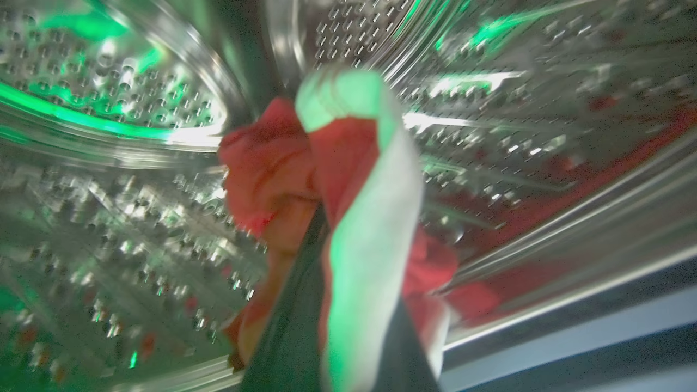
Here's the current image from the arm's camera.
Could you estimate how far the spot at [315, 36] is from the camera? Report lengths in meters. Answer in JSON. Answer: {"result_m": 0.28}
